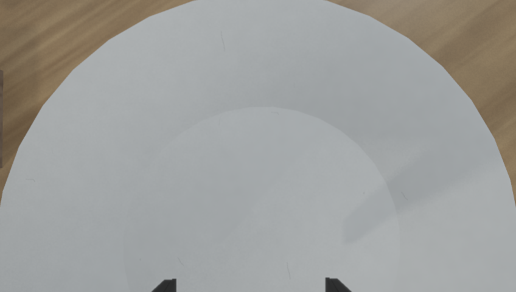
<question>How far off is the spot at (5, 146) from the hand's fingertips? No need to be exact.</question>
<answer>14 centimeters.</answer>
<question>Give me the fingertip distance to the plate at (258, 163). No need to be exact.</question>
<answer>6 centimeters.</answer>
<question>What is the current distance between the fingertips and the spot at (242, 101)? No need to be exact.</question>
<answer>8 centimeters.</answer>
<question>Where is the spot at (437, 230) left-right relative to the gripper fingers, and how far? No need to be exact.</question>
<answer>Right: 9 centimeters.</answer>
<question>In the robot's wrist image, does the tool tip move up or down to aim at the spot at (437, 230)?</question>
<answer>Up.</answer>
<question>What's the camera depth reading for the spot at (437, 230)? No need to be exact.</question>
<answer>13 centimeters.</answer>
